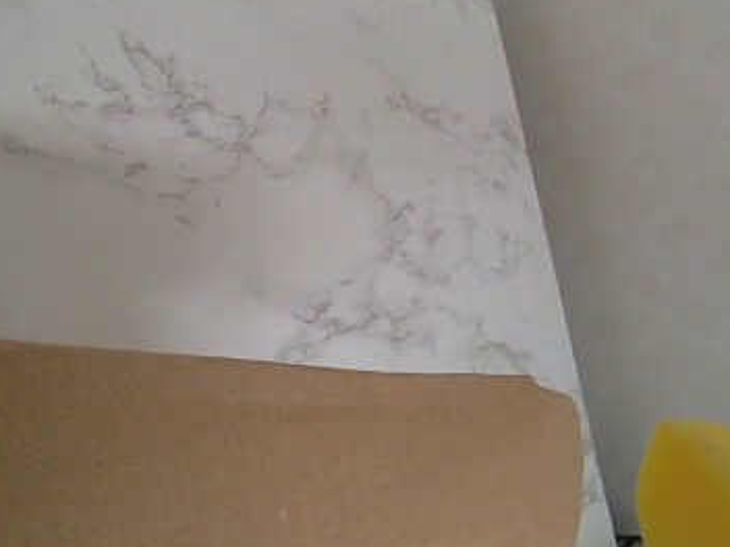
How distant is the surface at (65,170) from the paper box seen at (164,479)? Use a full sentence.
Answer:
Taking depth into account, the paper box seen at (164,479) and the surface at (65,170) are 21.7 cm apart.
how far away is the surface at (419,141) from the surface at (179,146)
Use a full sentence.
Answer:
distance from the surface at (179,146) to the surface at (419,141) is roughly 21.9 cm
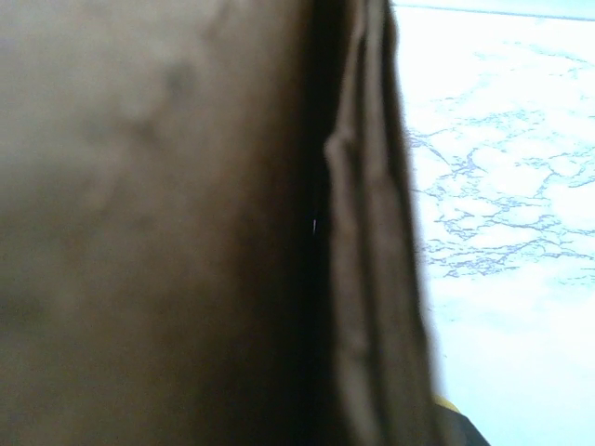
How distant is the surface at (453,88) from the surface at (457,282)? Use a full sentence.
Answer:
Taking depth into account, the surface at (457,282) and the surface at (453,88) are 15.9 cm apart.
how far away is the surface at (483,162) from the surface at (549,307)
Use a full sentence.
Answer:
distance from the surface at (549,307) to the surface at (483,162) is roughly 9.6 cm
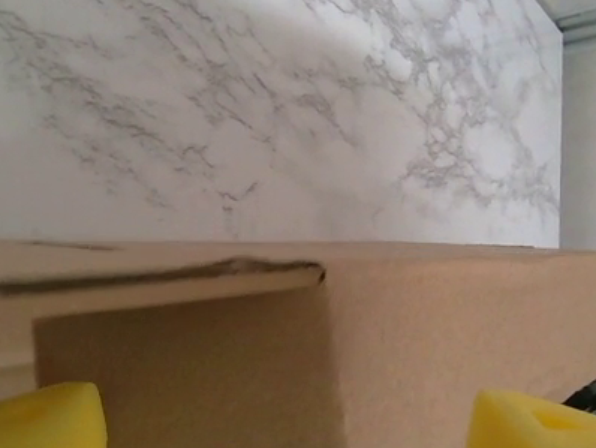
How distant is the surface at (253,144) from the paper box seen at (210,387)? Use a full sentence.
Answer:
Taking depth into account, the paper box seen at (210,387) and the surface at (253,144) are 23.2 cm apart.
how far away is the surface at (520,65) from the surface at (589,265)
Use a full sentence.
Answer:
distance from the surface at (589,265) to the surface at (520,65) is roughly 46.7 cm
